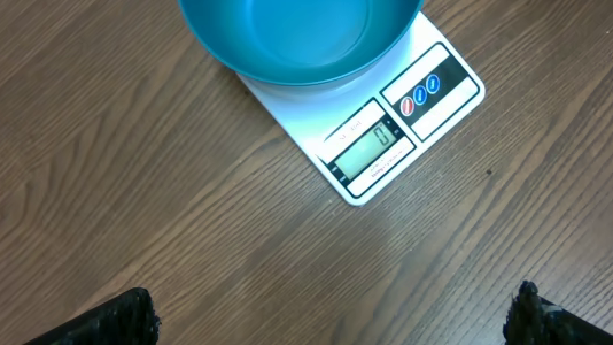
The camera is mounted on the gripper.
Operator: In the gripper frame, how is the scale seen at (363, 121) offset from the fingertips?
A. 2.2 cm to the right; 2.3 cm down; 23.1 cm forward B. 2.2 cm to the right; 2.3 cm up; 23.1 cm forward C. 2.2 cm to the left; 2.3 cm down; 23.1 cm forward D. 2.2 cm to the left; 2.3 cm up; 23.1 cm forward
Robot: A
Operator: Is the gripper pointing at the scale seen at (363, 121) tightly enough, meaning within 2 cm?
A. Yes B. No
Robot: B
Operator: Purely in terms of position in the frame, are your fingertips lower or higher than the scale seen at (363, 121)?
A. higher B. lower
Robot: B
